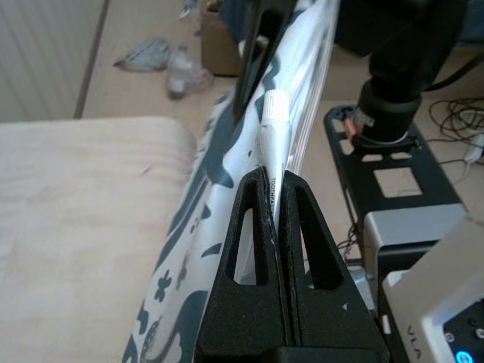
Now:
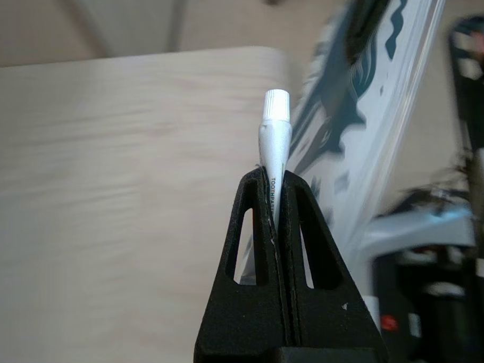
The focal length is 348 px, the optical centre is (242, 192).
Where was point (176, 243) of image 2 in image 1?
[55, 324]
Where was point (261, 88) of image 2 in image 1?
[158, 153]
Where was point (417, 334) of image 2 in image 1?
out of view
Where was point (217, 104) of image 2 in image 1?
[111, 169]
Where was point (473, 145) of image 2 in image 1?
[358, 209]
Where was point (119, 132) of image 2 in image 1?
out of view
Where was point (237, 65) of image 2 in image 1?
[133, 133]
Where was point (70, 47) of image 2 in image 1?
out of view
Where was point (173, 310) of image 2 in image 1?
out of view
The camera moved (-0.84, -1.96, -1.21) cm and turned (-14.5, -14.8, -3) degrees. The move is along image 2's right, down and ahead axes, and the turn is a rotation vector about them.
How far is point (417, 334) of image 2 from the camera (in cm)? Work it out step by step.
Match in image 1: out of view, so can't triangulate
Depth ≈ 66.2 cm
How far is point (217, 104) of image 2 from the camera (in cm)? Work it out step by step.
Match in image 1: (111, 169)
Lens distortion: small
Without the rotation = (111, 169) rotated by (14.5, 14.8, 3) degrees = (207, 76)
Shift in y = 76 - 104 = -28 px
Pixels from centre = 76 - 192 = -116 px
Depth = (focal length × move down - pixels from centre × move ahead) / shift = (348 × (-1.96) - (-116) × (-1.21)) / (-28) = (-682.08 - 140.36) / (-28) = -822.44 / (-28) = 29.4 cm
